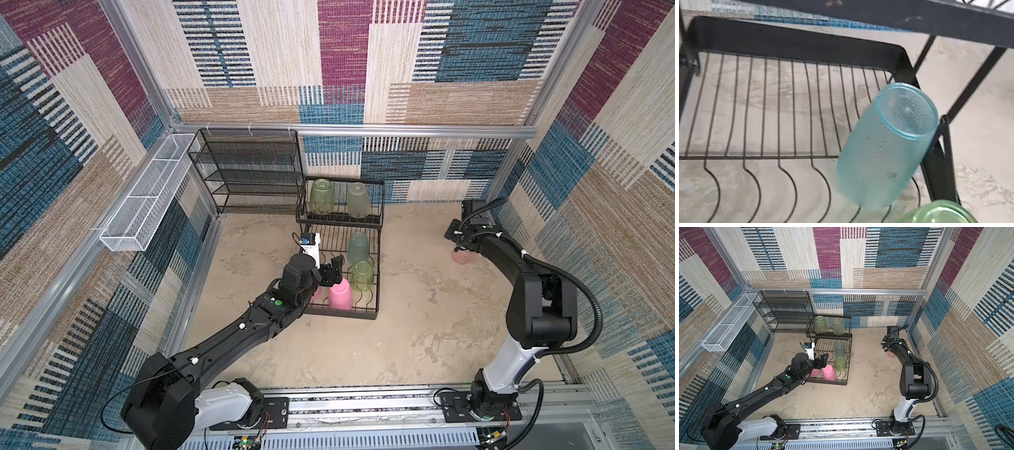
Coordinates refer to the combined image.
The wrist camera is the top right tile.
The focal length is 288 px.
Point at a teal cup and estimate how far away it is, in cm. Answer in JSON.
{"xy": [885, 148], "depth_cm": 24.4}
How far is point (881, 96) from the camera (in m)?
0.25
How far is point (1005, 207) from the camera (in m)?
0.39
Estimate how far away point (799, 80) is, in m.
0.41
